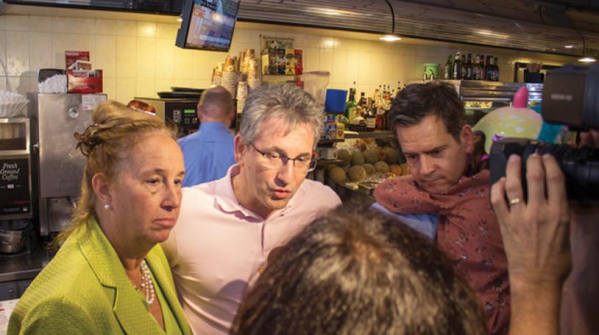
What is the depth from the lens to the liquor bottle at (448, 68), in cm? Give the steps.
Opposite edges: (450, 54), (447, 79)
Actual size across the view ≈ 30.1 cm
Apparent size = sqrt((450 - 447)^2 + (79 - 54)^2) = 25 px
Focal length ≈ 550 px
Distance from the camera = focal length * actual size / apparent size = 550 * 30.1 / 25 = 662.2 cm
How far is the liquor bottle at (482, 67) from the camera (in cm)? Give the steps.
Opposite edges: (481, 54), (481, 80)
Actual size across the view ≈ 30.3 cm
Apparent size = 80 - 54 = 26 px
Distance from the camera = focal length * actual size / apparent size = 550 * 30.3 / 26 = 641.0 cm
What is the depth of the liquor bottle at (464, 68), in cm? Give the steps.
Opposite edges: (464, 55), (464, 79)
Actual size across the view ≈ 29.0 cm
Apparent size = 79 - 55 = 24 px
Distance from the camera = focal length * actual size / apparent size = 550 * 29.0 / 24 = 664.6 cm
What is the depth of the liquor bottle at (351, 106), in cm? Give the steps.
Opposite edges: (352, 87), (351, 120)
Actual size across the view ≈ 33.4 cm
Apparent size = sqrt((352 - 351)^2 + (120 - 87)^2) = 33 px
Distance from the camera = focal length * actual size / apparent size = 550 * 33.4 / 33 = 556.7 cm
